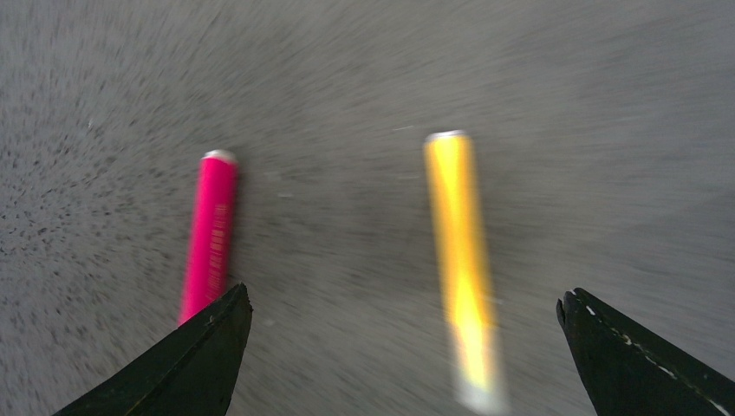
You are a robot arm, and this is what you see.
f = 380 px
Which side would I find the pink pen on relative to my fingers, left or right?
left

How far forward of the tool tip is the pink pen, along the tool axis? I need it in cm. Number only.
6.4

